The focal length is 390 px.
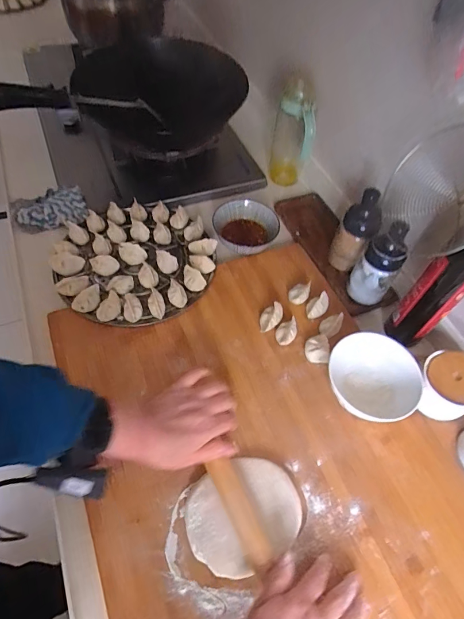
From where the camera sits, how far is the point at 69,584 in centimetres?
41.8

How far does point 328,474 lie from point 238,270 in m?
0.34

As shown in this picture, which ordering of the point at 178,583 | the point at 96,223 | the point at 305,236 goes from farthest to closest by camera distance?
the point at 305,236 > the point at 96,223 > the point at 178,583

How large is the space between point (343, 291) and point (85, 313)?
0.43 meters

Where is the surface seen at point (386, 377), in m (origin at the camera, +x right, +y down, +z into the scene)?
(0.213, 0.094, 0.532)

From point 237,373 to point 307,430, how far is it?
4.87 inches

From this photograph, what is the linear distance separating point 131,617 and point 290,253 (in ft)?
1.83

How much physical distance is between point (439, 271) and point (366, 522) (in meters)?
0.32

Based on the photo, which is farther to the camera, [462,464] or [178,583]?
[462,464]

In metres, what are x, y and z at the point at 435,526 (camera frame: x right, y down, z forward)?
(0.245, 0.262, 0.466)

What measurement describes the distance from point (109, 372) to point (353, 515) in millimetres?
361

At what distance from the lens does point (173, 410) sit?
42.9 centimetres

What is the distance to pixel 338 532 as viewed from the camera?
45.3cm

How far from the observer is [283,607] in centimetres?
35.2

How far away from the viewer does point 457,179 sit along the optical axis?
18.61 inches

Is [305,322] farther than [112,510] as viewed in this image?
Yes

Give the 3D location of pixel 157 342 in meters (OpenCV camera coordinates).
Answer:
(-0.110, 0.049, 0.568)

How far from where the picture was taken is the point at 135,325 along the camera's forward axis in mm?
583

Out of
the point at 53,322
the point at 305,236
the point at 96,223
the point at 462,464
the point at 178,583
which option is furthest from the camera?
the point at 305,236

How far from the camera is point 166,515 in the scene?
1.466 ft

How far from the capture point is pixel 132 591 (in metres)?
0.41

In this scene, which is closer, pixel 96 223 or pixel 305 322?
pixel 305 322
